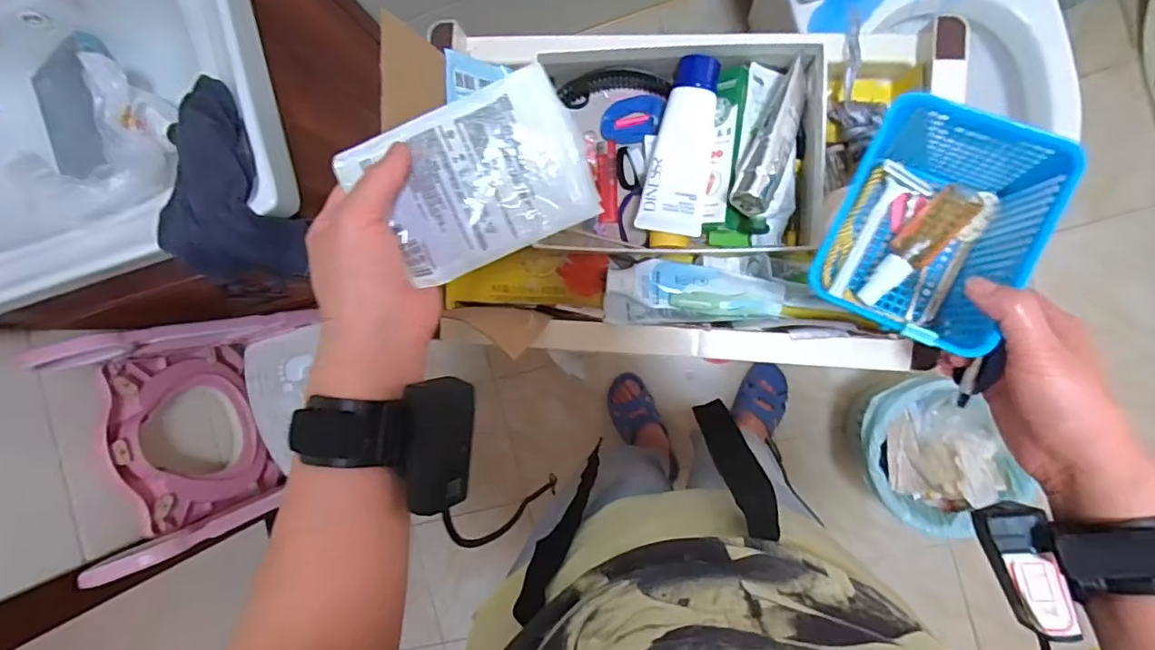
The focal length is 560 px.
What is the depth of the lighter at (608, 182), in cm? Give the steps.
Edge pixels: (605, 141), (608, 223)
Real span: about 8.2 cm
Span in the image = sqrt((608 - 605)^2 + (223 - 141)^2) = 82 px
Depth = focal length * real span / span in the image = 560 * 8.2 / 82 = 56.0 cm
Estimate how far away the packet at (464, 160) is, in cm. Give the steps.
Edge pixels: (338, 183), (552, 84)
Real span: about 14.6 cm
Span in the image = sqrt((552 - 338)^2 + (183 - 84)^2) = 236 px
Depth = focal length * real span / span in the image = 560 * 14.6 / 236 = 34.6 cm
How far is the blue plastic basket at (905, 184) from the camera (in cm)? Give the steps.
Edge pixels: (997, 117), (889, 332)
Real span: about 16.5 cm
Span in the image = sqrt((997 - 889)^2 + (332 - 117)^2) = 241 px
Depth = focal length * real span / span in the image = 560 * 16.5 / 241 = 38.3 cm
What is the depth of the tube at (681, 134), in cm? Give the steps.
Edge pixels: (695, 54), (667, 234)
Real span: about 16.1 cm
Span in the image = sqrt((695 - 667)^2 + (234 - 54)^2) = 182 px
Depth = focal length * real span / span in the image = 560 * 16.1 / 182 = 49.5 cm
